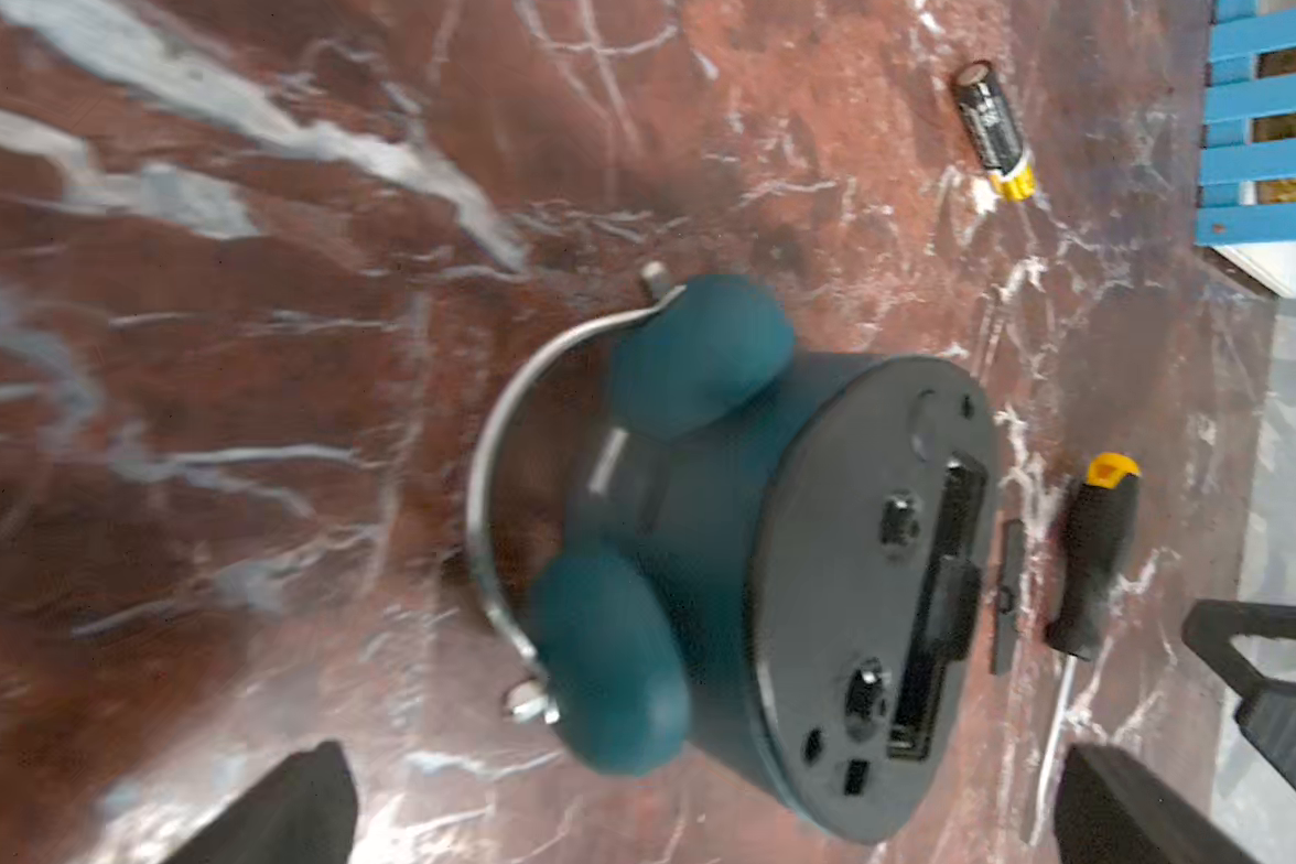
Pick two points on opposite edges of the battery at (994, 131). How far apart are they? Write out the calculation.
Real span ≈ 5.1 cm
Edges: (965, 65), (1024, 199)
Apparent span = √((1024 − 965)² + (199 − 65)²) = 146 px
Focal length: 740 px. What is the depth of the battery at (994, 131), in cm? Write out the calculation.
Distance = focal length × real span ÷ apparent span = 740 × 5.1 ÷ 146 = 25.8 cm
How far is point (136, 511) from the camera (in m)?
0.101
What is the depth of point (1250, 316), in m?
0.603
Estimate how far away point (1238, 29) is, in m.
0.459
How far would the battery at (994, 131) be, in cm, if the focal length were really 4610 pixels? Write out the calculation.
Distance = focal length × real span ÷ apparent span = 4610 × 5.1 ÷ 146 = 161.0 cm
